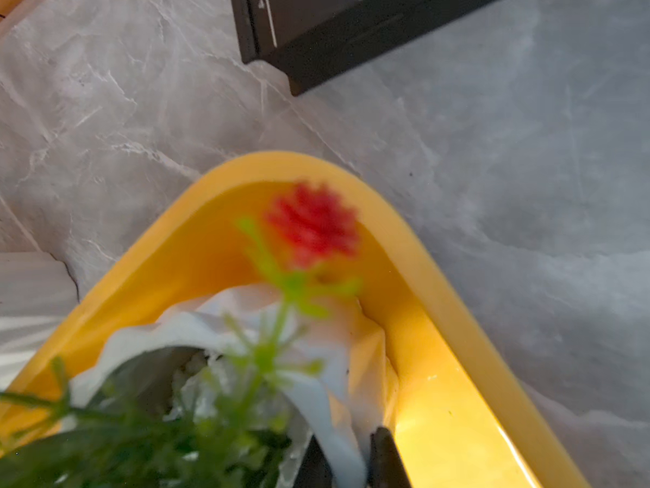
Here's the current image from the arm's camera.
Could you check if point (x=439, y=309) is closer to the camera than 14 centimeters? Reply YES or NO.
YES
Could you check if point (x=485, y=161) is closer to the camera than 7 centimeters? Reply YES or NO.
NO
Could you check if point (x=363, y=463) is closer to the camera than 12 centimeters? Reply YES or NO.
YES
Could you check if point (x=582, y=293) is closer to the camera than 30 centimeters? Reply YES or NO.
YES
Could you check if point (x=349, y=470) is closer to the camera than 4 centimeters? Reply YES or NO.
NO
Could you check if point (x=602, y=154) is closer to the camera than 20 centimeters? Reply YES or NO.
YES
